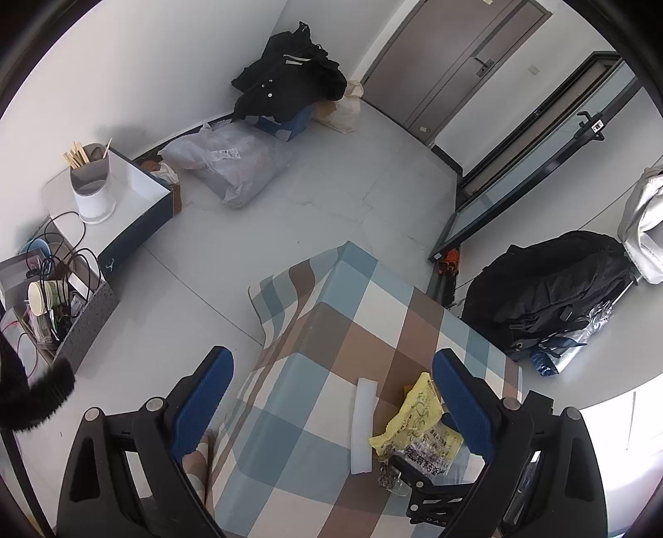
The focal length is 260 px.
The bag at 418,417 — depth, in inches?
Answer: approximately 9.4 in
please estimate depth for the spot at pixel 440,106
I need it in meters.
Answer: approximately 1.670 m
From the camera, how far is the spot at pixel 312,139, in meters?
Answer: approximately 1.183 m
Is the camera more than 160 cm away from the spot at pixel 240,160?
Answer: no
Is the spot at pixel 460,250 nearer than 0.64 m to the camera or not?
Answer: no
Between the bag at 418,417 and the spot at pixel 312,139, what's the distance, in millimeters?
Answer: approximately 1316 mm
